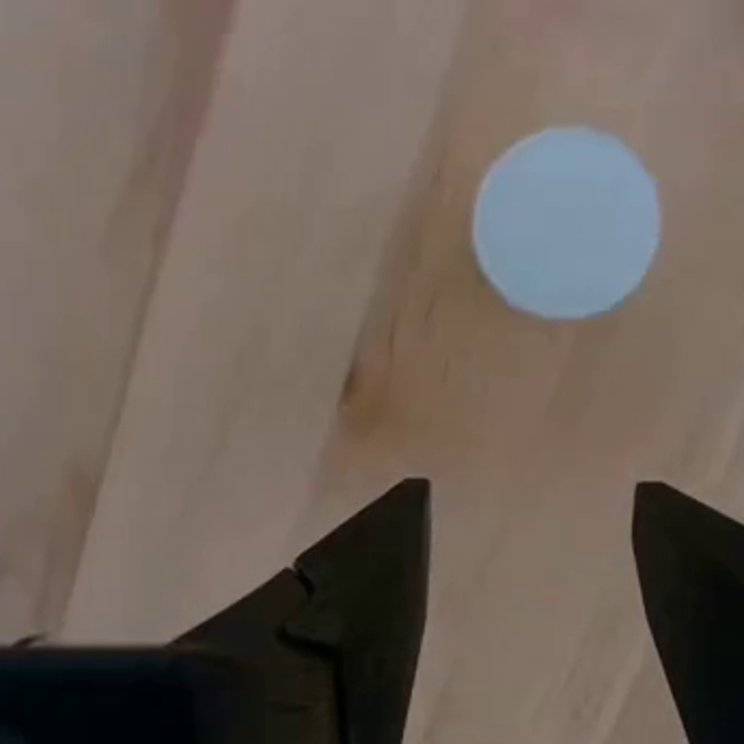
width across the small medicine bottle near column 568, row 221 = 26mm
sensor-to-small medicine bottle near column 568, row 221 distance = 97mm
